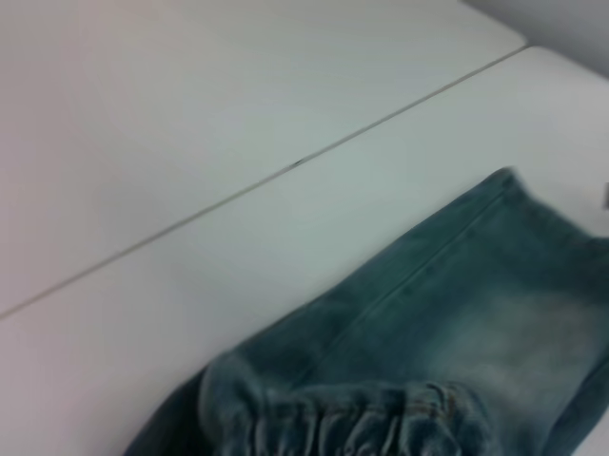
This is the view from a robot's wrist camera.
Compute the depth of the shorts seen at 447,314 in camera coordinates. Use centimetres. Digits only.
42.7
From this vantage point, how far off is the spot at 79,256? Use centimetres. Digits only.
41.3
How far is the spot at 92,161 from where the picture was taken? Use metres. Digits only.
0.483
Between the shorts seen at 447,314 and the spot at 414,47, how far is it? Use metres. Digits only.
0.414
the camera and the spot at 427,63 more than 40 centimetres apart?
yep
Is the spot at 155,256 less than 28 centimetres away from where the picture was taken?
nope
